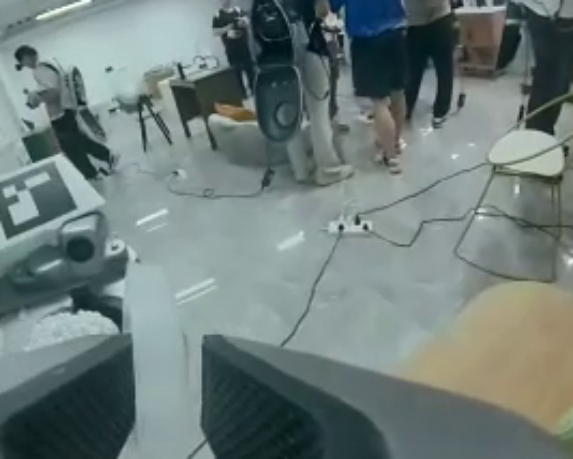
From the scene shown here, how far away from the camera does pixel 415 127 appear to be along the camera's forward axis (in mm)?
2757

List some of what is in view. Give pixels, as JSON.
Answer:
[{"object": "lid", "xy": [153, 352]}]

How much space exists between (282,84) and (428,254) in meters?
1.19

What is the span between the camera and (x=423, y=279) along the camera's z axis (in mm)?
1515

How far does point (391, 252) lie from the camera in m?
1.69

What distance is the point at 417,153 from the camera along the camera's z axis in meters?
2.43

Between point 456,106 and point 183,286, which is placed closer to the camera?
point 183,286

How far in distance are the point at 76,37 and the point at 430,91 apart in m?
5.17

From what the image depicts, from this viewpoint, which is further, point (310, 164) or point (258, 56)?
point (310, 164)

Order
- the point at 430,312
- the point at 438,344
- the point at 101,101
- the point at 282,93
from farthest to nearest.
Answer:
the point at 101,101
the point at 282,93
the point at 430,312
the point at 438,344

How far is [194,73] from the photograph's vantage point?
2993 millimetres

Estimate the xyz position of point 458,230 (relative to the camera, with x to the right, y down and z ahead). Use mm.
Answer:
(888, 22, 1723)

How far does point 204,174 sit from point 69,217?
267.7 centimetres

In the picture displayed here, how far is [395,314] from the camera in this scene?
1.40 m

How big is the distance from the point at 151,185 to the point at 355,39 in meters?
2.06

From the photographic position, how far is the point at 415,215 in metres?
1.88

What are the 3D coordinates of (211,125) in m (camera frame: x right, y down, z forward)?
(-0.638, -0.927, 2.749)

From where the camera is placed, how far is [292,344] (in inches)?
52.99
